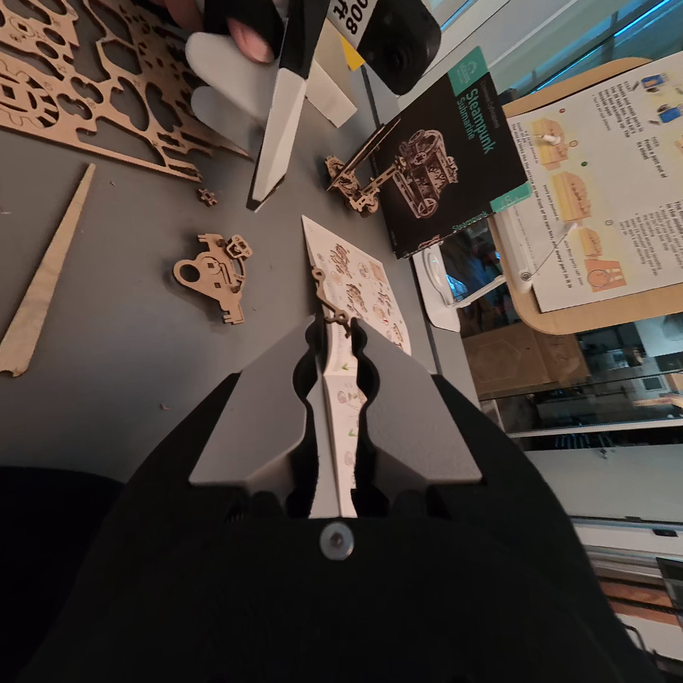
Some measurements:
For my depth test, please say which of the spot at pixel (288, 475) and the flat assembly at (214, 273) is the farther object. The flat assembly at (214, 273)
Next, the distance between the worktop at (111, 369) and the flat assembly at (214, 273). Approx. 0.07 m
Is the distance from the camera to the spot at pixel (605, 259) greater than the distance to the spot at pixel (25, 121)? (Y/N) Y
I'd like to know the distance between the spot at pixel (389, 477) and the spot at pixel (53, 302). Approx. 0.14 m
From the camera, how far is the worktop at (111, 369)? Approx. 0.12 m
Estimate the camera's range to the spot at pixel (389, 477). Approx. 0.07 m
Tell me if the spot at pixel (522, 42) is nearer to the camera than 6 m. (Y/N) Y
